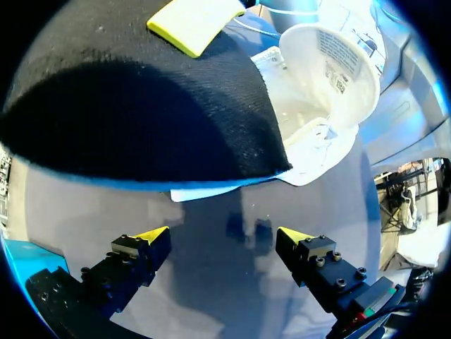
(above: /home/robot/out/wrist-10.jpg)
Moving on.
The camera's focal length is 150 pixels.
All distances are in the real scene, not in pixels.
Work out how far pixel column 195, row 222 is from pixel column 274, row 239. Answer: approx. 96 mm
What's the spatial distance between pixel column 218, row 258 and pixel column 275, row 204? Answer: approx. 94 mm
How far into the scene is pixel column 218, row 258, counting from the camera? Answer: approx. 150 mm
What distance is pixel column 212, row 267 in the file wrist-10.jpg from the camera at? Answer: approx. 147 mm
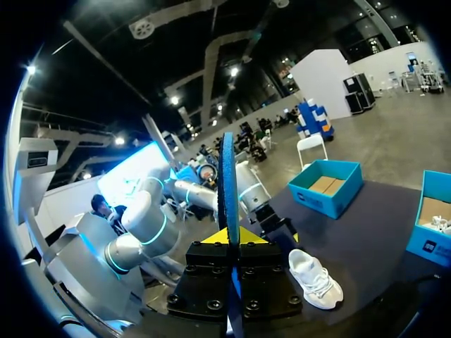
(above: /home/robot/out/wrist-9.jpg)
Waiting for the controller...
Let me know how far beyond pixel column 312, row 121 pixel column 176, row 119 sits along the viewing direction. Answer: approx. 2821 mm
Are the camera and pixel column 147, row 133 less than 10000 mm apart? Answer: yes
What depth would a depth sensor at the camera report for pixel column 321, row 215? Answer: approx. 657 mm
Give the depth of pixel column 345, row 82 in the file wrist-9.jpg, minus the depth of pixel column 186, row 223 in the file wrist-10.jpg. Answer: 3484 mm
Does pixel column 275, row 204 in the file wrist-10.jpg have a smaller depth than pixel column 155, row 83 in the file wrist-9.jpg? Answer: yes
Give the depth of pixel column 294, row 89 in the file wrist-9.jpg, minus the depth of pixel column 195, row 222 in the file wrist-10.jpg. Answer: 5704 mm
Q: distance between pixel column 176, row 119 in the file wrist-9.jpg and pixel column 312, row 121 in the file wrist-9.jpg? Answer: approx. 5739 mm
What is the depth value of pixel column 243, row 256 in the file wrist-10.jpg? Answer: approx. 153 mm
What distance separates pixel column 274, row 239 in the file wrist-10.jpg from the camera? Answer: approx. 160 mm
